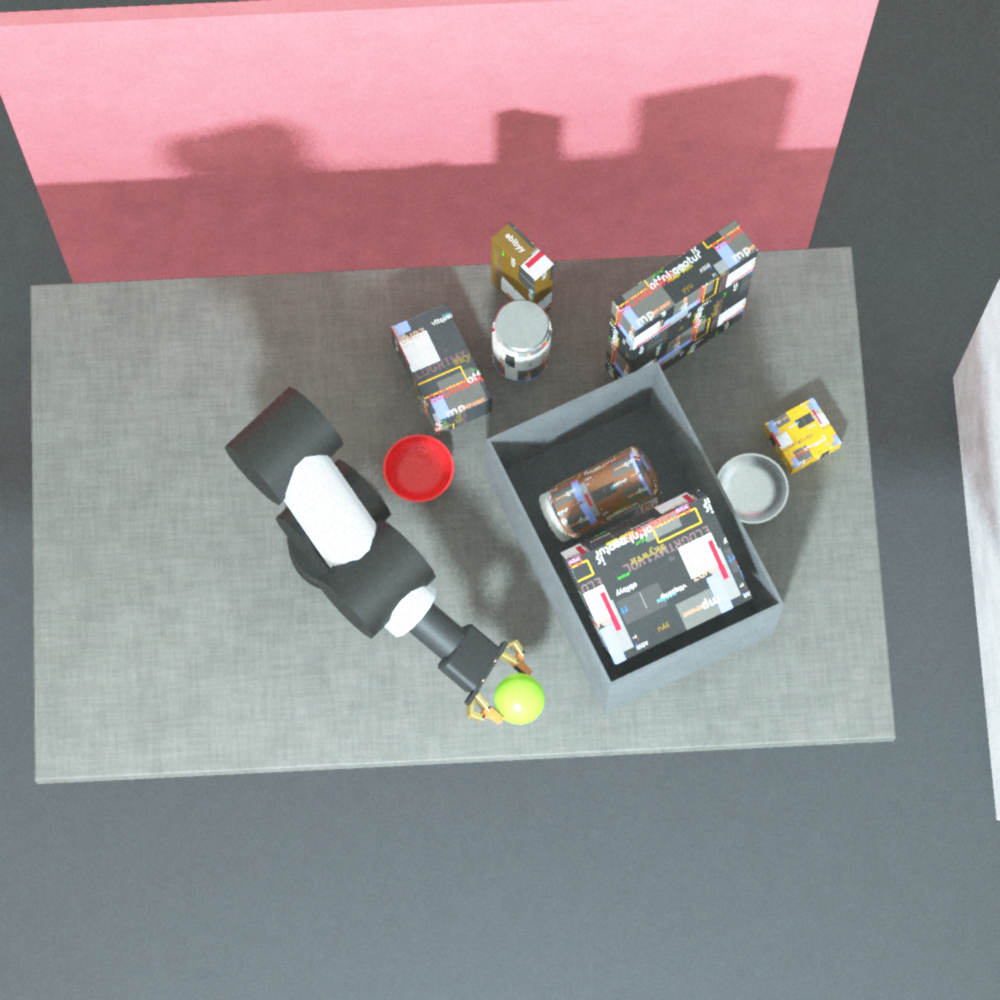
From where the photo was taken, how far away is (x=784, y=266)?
4.29 m

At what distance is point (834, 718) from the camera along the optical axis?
4.11m

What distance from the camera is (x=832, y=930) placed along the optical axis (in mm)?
4692

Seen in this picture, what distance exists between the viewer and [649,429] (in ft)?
13.84

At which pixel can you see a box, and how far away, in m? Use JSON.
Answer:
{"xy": [441, 369], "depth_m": 4.181}

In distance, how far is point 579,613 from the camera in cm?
414.4

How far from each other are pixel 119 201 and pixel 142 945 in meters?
1.16

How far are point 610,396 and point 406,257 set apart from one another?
32.66 inches

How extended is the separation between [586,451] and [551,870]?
0.83 m

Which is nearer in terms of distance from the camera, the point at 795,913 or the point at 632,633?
the point at 632,633

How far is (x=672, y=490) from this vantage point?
4.19 metres

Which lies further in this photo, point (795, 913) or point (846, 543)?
point (795, 913)

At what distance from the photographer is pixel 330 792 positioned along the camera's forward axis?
4.75m

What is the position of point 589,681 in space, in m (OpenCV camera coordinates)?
(0.124, 0.251, 4.112)

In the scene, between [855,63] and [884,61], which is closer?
[855,63]

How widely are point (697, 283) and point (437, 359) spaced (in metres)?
0.41

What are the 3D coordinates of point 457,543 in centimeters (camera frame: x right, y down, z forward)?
(-6.0, 6.1, 417.5)

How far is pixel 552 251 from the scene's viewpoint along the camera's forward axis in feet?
15.89
